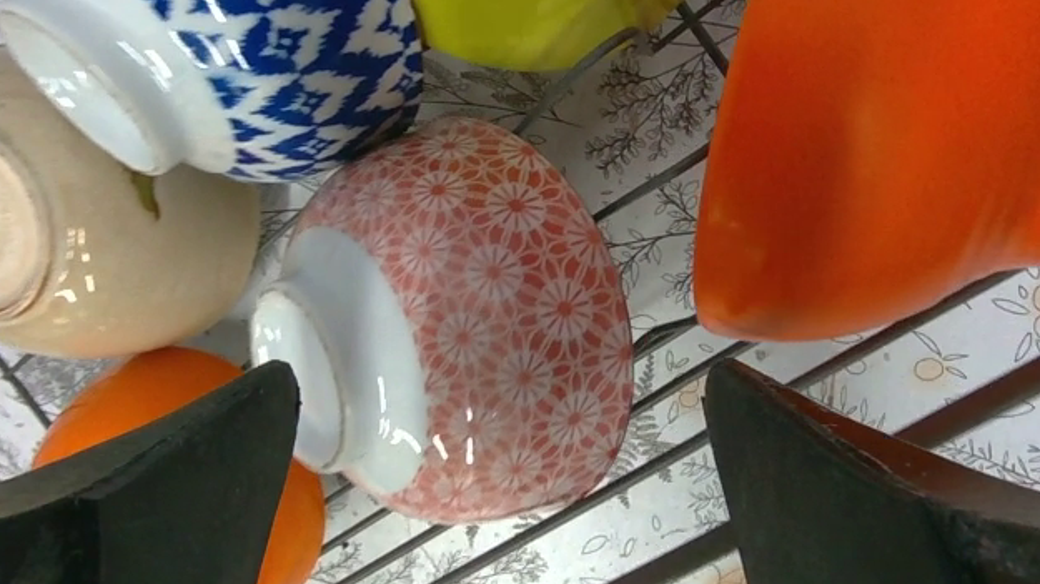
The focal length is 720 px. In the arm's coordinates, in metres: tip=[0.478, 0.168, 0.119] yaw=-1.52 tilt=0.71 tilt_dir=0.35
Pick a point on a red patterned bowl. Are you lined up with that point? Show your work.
Red patterned bowl: at (441, 313)
Spot straight below the gripper: (507, 367)
Gap right in the picture ≈ -0.014 m
Gap up in the picture ≈ 0.012 m
Picture right, in the arm's axes = (cos(yaw), sin(yaw)) = (cos(-1.52), sin(-1.52)) = (0.051, -0.999)
Picture up, in the arm's axes = (-sin(yaw), cos(yaw)) = (0.999, 0.051)
Move = gap right × picture right + gap up × picture up = -0.014 × (0.051, -0.999) + 0.012 × (0.999, 0.051) = (0.011, 0.015) m
Target = tip + move = (0.478, 0.168) + (0.011, 0.015) = (0.489, 0.183) m
Distance to move = √(0.011² + 0.015²) = 0.019 m
Lined up (within 0.02 m)? 0.019 < 0.02, so yes
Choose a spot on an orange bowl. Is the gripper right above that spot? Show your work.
Orange bowl: at (936, 72)
Spot straight below the gripper: (507, 367)
Gap right in the picture ≈ 0.070 m
Gap up in the picture ≈ 0.058 m
Picture right, in the arm's axes = (cos(yaw), sin(yaw)) = (cos(-1.52), sin(-1.52)) = (0.051, -0.999)
Picture up, in the arm's axes = (-sin(yaw), cos(yaw)) = (0.999, 0.051)
Move = gap right × picture right + gap up × picture up = 0.070 × (0.051, -0.999) + 0.058 × (0.999, 0.051) = (0.062, -0.067) m
Target = tip + move = (0.478, 0.168) + (0.062, -0.067) = (0.540, 0.101) m
Distance to move = √(0.062² + (-0.067)²) = 0.091 m
Lined up (within 0.02 m)? 0.091 ≥ 0.02, so no
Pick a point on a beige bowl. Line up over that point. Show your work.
Beige bowl: at (84, 258)
Spot straight below the gripper: (507, 367)
Gap right in the picture ≈ -0.134 m
Gap up in the picture ≈ 0.015 m
Picture right, in the arm's axes = (cos(yaw), sin(yaw)) = (cos(-1.52), sin(-1.52)) = (0.051, -0.999)
Picture up, in the arm's axes = (-sin(yaw), cos(yaw)) = (0.999, 0.051)
Move = gap right × picture right + gap up × picture up = -0.134 × (0.051, -0.999) + 0.015 × (0.999, 0.051) = (0.008, 0.135) m
Target = tip + move = (0.478, 0.168) + (0.008, 0.135) = (0.486, 0.303) m
Distance to move = √(0.008² + 0.135²) = 0.135 m
Lined up to begin with (within 0.02 m)? 0.135 ≥ 0.02, so no
